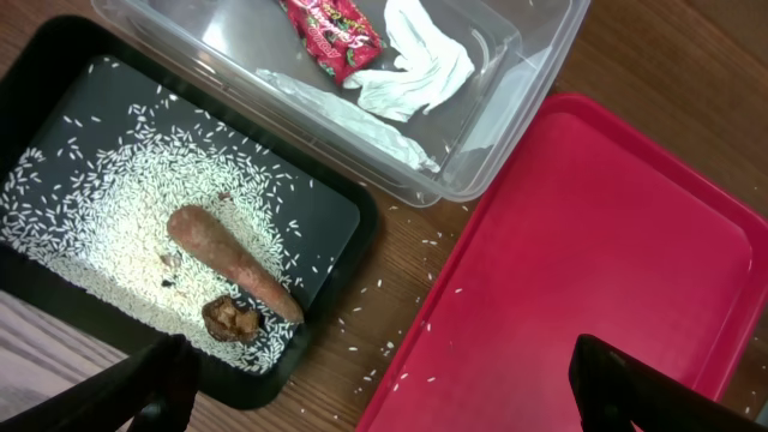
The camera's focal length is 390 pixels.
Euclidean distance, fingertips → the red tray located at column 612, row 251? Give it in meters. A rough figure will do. 0.35 m
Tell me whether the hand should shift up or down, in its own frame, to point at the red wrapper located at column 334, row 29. up
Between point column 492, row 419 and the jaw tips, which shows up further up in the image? the jaw tips
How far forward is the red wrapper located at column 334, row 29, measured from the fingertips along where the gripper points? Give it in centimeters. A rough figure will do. 27 cm
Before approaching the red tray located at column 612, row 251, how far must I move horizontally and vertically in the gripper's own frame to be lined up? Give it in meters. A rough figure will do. right by 0.22 m, then down by 0.12 m
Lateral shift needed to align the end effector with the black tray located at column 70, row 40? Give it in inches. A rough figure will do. left by 9 in
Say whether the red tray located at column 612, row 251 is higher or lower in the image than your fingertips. higher
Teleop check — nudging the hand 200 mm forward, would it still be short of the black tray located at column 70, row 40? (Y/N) Y
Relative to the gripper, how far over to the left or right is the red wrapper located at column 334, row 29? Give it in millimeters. left by 41 mm
